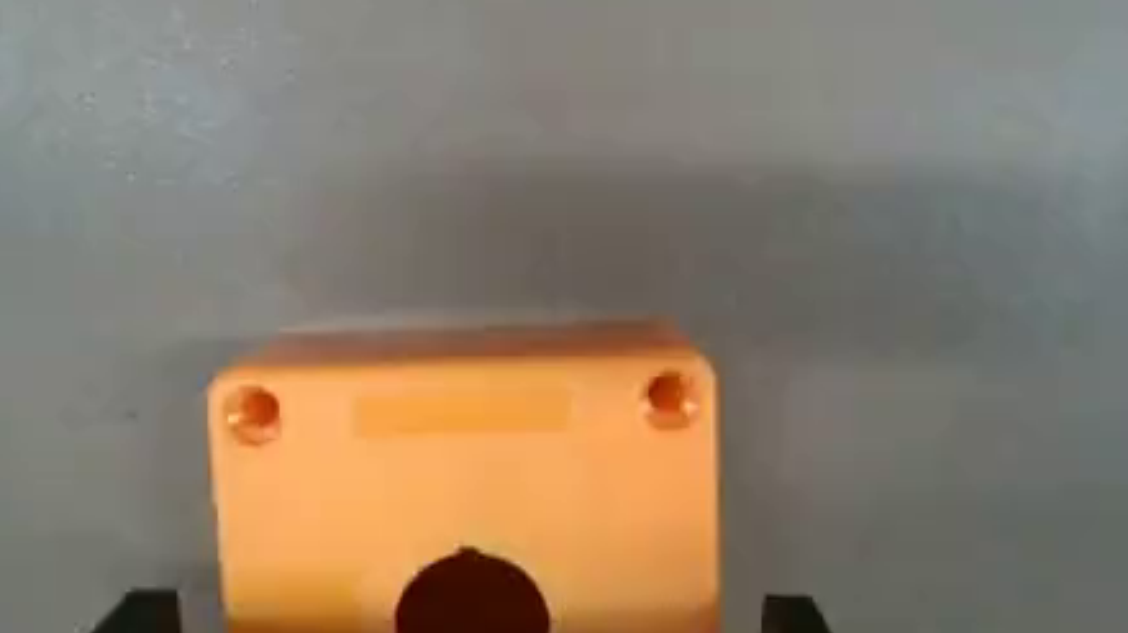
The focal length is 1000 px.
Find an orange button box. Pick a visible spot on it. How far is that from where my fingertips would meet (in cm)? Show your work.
Where the fingertips would meet: pixel (477, 611), depth ≈ 15.6 cm
Orange button box: pixel (467, 506), depth ≈ 14.1 cm
Forward = object depth - fingertip depth = 14.1 - 15.6 = -1.5 cm
Right of the fingertips ≈ -0.1 cm
Down from the fingertips ≈ -2.0 cm
Distance = √(forward² + right² + down²) = √((-1.5)² + (-0.1)² + (-2.0)²) = 2.5 cm
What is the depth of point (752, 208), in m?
0.17
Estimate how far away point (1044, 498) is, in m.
0.17
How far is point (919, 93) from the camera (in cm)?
16.5
